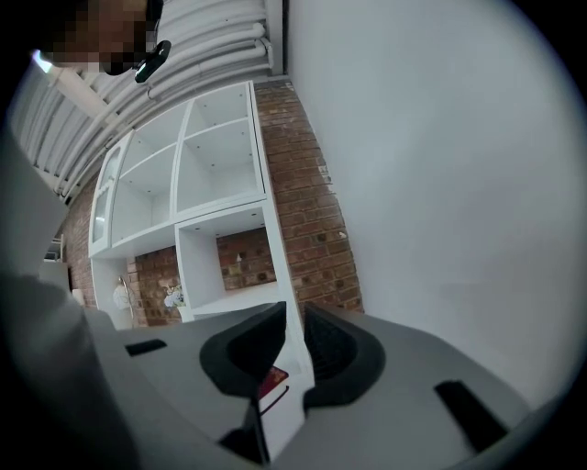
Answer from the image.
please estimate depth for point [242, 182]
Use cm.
60.8 cm
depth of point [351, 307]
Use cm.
60.9 cm
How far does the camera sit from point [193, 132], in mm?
429 mm
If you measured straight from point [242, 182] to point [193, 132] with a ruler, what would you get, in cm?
31.6 cm
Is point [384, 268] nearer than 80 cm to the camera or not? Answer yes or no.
Yes
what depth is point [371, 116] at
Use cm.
30.6 cm
